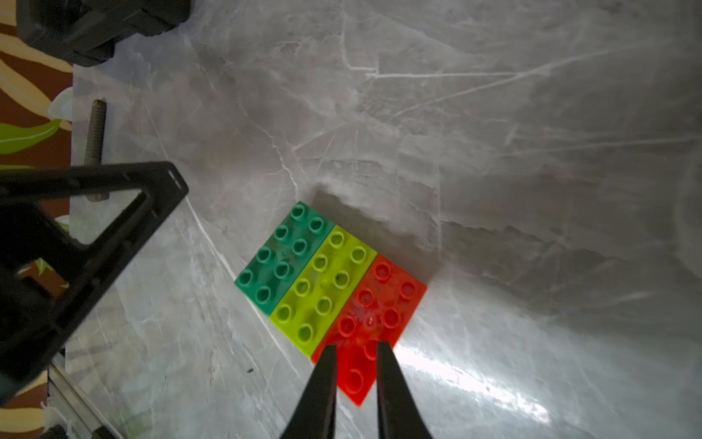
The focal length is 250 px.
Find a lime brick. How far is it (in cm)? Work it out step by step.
Pixel: (310, 305)
Opposite edges: (299, 275), (344, 304)
Apparent size = sqrt((344 - 299)^2 + (304 - 275)^2) = 54 px
Real size ≈ 3.0 cm
Distance from the camera = focal length * real size / apparent size = 250 * 3.0 / 54 = 13.9 cm
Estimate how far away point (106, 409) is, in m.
0.344
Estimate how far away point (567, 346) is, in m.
0.119
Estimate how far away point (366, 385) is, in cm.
12.0
